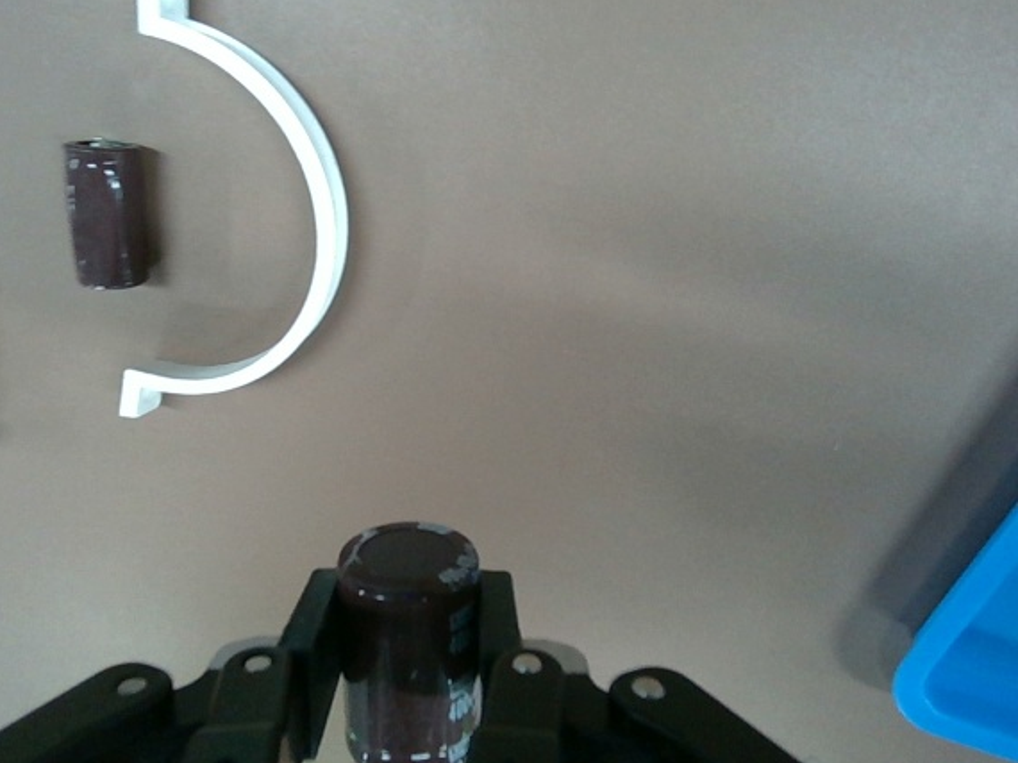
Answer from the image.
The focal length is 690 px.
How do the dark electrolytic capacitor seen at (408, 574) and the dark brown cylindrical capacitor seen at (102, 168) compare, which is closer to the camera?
The dark electrolytic capacitor, I think.
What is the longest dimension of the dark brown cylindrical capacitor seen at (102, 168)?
About 63 millimeters.
